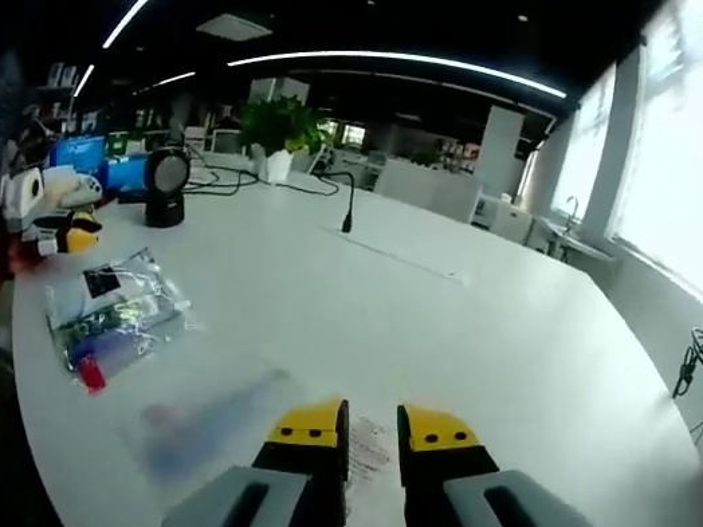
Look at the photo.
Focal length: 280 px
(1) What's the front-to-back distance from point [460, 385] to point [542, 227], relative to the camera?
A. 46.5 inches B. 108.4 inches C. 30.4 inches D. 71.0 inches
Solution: D
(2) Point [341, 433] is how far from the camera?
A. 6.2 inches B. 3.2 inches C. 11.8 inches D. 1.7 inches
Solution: B
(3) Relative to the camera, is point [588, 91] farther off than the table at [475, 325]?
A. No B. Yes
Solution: B
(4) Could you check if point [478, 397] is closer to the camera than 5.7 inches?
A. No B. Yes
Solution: A
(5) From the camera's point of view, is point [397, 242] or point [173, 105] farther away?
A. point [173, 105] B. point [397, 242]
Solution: A
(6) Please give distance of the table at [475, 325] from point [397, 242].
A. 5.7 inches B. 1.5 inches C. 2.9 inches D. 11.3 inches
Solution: D
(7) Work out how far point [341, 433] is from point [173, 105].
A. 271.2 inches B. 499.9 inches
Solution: A
